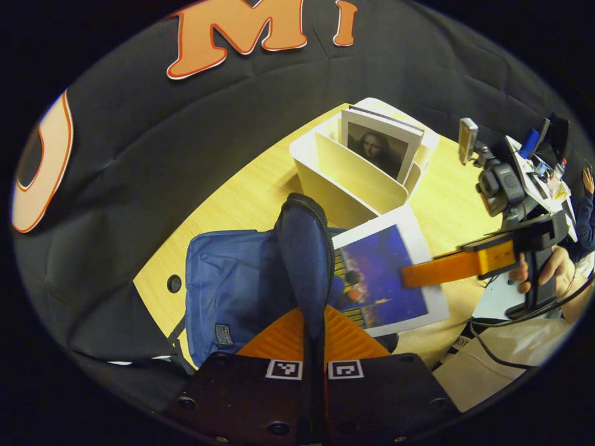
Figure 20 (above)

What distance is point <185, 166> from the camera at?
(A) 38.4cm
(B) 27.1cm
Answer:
A
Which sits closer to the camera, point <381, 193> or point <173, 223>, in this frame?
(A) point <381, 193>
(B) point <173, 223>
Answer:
A
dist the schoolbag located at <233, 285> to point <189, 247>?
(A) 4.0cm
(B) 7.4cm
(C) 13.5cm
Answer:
C
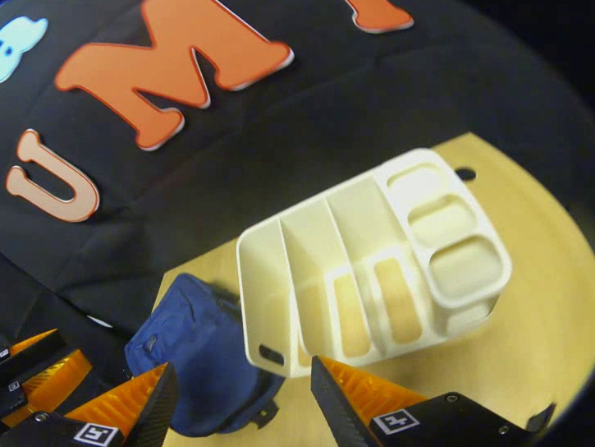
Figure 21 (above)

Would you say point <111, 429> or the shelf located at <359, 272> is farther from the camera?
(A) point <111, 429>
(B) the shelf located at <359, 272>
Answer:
B
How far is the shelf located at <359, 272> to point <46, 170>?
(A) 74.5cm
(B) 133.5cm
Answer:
A
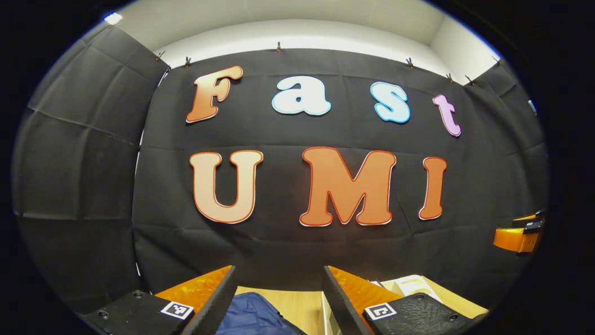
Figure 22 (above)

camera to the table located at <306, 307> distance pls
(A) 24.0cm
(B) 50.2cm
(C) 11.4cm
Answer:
B
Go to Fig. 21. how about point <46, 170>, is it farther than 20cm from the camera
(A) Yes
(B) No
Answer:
A
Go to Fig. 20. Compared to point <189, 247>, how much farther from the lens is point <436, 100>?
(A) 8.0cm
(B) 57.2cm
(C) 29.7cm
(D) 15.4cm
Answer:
C
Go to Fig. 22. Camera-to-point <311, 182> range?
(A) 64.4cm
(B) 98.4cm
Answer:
A
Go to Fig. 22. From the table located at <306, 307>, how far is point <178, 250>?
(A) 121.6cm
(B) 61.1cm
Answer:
B
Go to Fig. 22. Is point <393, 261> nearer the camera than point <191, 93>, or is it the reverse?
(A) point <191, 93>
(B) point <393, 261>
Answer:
B
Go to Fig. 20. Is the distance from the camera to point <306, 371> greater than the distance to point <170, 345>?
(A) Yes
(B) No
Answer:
B
